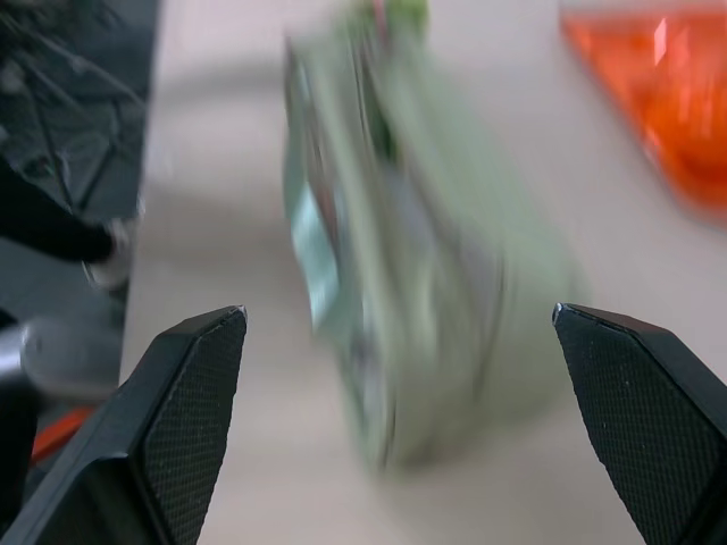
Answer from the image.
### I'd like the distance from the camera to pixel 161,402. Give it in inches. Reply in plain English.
Pixel 161,402 has a depth from the camera of 2.4 in.

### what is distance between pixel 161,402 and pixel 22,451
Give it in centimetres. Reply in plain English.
As the crow flies, pixel 161,402 to pixel 22,451 is 47.2 cm.

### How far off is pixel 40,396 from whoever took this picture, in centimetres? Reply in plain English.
In this image, the depth of pixel 40,396 is roughly 43.4 cm.

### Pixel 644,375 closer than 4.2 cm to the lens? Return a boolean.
False

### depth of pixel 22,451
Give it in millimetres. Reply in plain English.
The z-distance from the camera to pixel 22,451 is 408 mm.

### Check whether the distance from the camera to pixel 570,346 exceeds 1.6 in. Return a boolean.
True

